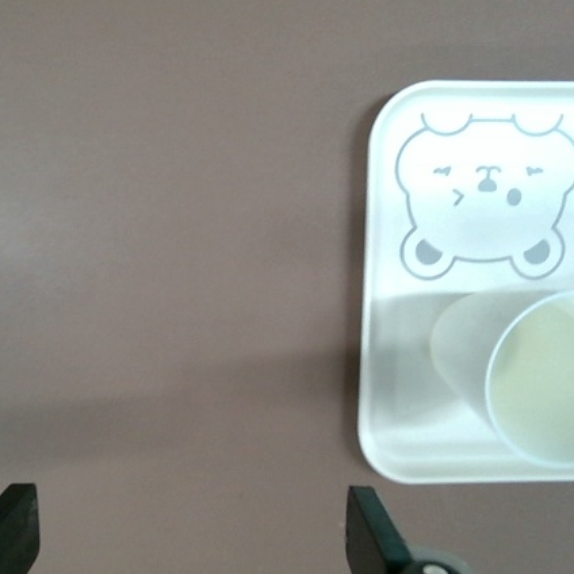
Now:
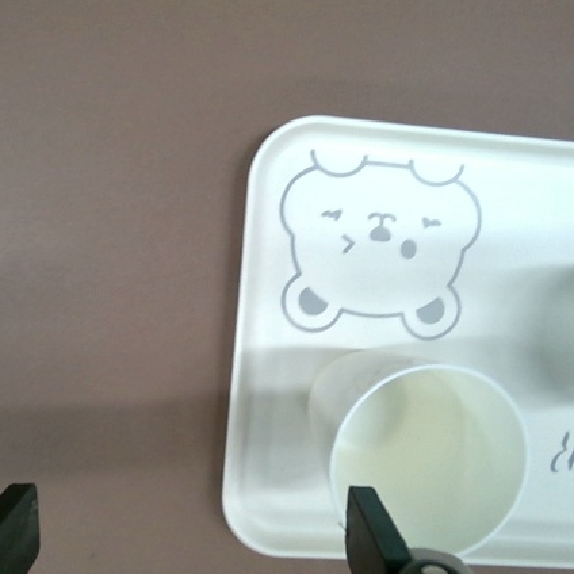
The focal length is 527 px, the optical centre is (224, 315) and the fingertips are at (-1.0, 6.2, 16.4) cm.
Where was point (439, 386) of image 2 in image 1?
[566, 313]
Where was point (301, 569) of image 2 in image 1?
[431, 493]
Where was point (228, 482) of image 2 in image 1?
[362, 422]
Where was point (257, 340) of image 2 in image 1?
[381, 291]
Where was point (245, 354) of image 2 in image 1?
[373, 304]
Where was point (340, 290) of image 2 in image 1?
[453, 240]
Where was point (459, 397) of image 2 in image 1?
out of view
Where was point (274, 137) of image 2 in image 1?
[391, 104]
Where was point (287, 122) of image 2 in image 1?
[402, 89]
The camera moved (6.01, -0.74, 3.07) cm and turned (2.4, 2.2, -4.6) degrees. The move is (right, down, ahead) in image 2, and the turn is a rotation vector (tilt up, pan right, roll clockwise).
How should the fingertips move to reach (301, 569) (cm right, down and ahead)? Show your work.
In image 1: (431, 493)
Lens distortion: small
Corrected for the turn = (431, 493) rotated by (-2.4, -2.2, 4.6) degrees = (395, 531)
Parallax in x = 395 - 301 = 94 px
Pixels from centre = 395 - 224 = 171 px
Depth = (focal length * move right - pixels from centre * move ahead) / parallax = (527 * 6.01 - 171 * 3.07) / 94 = (3167.27 - 524.97) / 94 = 2642.3 / 94 = 28.1 cm
Right of the camera = (x - centre x) * depth / focal length = (301 - 224) * 28.1 / 527 = 4.1 cm
Down from the camera = (y - centre y) * depth / focal length = (569 - 315) * 28.1 / 527 = 13.5 cm
Offset = (right, down, depth) - fingertips = (4.1, 13.5, 28.1) - (-1.0, 6.2, 16.4) = (5.1, 7.3, 11.7) cm
If I closed now, would that point be between the fingertips? no
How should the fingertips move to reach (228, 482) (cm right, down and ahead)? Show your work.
In image 1: (362, 422)
Lens distortion: small
Corrected for the turn = (362, 422) rotated by (-2.4, -2.2, 4.6) degrees = (332, 454)
Parallax in x = 332 - 228 = 104 px
Pixels from centre = 332 - 224 = 108 px
Depth = (focal length * move right - pixels from centre * move ahead) / parallax = (527 * 6.01 - 108 * 3.07) / 104 = (3167.27 - 331.56) / 104 = 2835.71 / 104 = 27.3 cm
Right of the camera = (x - centre x) * depth / focal length = (228 - 224) * 27.3 / 527 = 0.2 cm
Down from the camera = (y - centre y) * depth / focal length = (482 - 315) * 27.3 / 527 = 8.7 cm
Offset = (right, down, depth) - fingertips = (0.2, 8.7, 27.3) - (-1.0, 6.2, 16.4) = (1.2, 2.5, 10.9) cm
If I closed now, would that point be between the fingertips? no
